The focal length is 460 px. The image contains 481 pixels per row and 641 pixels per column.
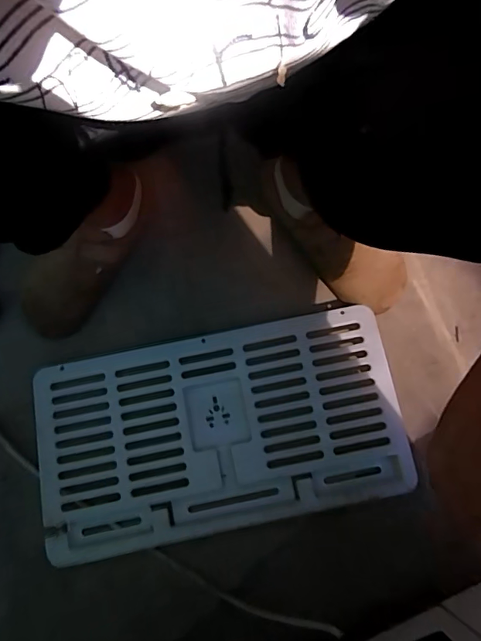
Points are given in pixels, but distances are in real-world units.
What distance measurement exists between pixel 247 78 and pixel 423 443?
483 millimetres

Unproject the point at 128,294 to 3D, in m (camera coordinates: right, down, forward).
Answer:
(-0.147, -0.034, 0.598)

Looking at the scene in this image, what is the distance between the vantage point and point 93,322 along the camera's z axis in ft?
1.905

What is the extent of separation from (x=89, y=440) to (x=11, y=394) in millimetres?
114

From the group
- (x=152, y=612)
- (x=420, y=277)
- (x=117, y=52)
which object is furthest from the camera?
(x=420, y=277)

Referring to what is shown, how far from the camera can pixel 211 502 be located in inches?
21.21

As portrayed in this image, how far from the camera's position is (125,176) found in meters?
0.554

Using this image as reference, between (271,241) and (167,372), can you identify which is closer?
(167,372)

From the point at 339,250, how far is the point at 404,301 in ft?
0.393

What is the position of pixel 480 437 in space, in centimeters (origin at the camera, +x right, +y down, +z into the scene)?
(17.0, 8.3, 32.3)

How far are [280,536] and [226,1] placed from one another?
1.721 ft

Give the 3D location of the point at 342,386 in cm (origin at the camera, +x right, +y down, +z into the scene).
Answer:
(12.6, 8.2, 56.0)

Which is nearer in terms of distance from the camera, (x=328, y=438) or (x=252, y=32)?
(x=252, y=32)

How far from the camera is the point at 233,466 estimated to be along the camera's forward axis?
53.2 cm

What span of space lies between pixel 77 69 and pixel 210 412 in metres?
0.419

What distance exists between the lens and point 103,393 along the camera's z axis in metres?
0.551

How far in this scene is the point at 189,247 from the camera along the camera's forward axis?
2.052 feet

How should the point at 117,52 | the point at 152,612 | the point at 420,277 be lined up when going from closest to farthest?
the point at 117,52
the point at 152,612
the point at 420,277

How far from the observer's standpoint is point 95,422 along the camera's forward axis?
0.543 meters

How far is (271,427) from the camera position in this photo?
0.543 m

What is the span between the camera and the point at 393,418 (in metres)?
0.545

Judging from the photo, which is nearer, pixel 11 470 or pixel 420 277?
pixel 11 470

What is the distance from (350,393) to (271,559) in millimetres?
216
